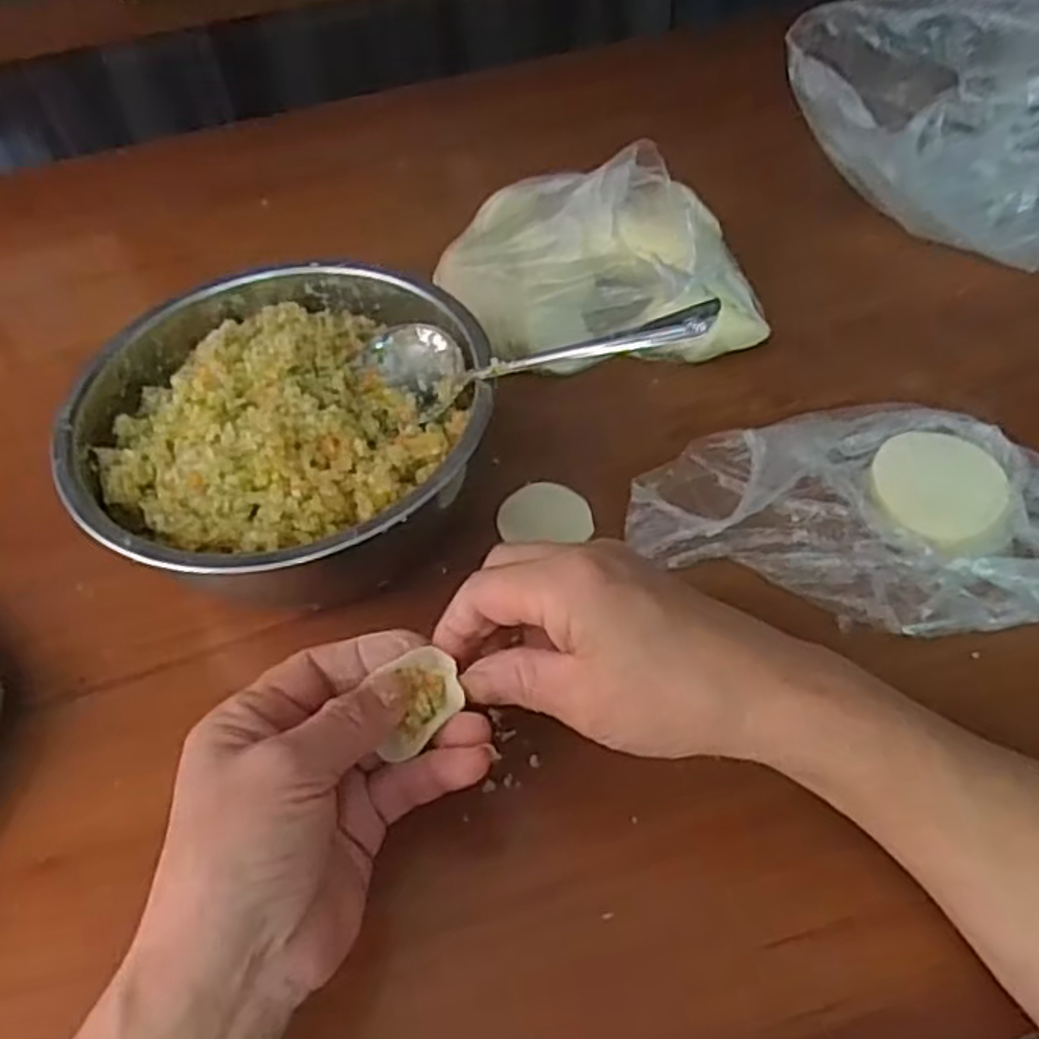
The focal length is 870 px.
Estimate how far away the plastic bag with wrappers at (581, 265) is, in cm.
48.8
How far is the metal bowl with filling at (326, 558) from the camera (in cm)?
41.1
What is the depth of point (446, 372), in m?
0.34
